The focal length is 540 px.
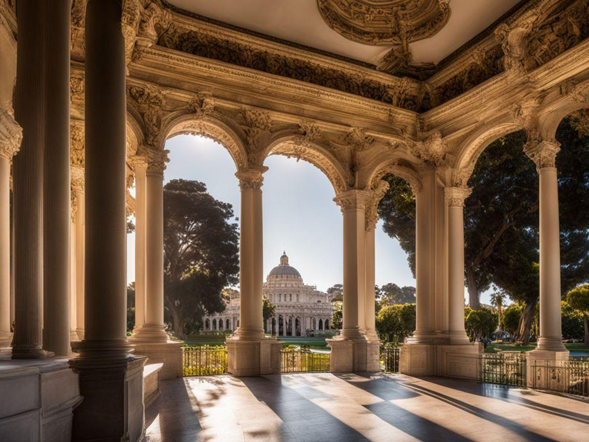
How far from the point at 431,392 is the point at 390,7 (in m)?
14.7

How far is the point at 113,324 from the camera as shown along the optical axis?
9.97 meters

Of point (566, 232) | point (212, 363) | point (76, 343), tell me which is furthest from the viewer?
point (566, 232)

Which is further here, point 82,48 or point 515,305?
point 515,305

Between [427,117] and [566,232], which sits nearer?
[427,117]

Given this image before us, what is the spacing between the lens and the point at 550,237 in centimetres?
2088

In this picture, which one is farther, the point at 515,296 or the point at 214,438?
the point at 515,296

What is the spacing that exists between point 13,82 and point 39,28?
23.1 feet

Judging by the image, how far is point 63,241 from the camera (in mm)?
10133

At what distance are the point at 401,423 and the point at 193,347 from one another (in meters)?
16.3

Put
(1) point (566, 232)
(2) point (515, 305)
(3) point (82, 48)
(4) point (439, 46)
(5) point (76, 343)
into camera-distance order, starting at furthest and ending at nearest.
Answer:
1. (2) point (515, 305)
2. (1) point (566, 232)
3. (4) point (439, 46)
4. (3) point (82, 48)
5. (5) point (76, 343)

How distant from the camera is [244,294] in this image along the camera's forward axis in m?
23.3

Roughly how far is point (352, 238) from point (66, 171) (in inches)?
692

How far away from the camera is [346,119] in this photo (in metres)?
25.4

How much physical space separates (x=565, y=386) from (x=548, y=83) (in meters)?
11.2

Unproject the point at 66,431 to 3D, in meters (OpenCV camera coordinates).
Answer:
(-3.58, 3.30, 8.46)

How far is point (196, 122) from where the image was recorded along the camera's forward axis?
22929 mm

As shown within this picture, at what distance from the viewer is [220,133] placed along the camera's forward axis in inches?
931

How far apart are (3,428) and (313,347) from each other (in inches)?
2213

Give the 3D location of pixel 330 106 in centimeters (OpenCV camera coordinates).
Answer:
(165, -527, 2486)

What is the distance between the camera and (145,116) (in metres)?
21.3

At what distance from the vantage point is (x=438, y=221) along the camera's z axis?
25830 mm

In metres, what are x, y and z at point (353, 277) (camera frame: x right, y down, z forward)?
(2.87, 2.73, 25.96)
